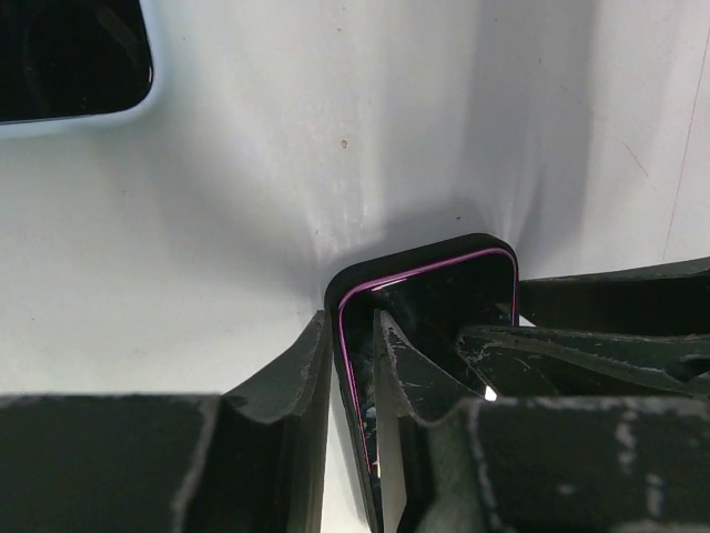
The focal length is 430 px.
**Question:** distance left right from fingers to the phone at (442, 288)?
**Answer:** right by 3.2 centimetres

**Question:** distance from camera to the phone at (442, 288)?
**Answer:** 15.9 centimetres

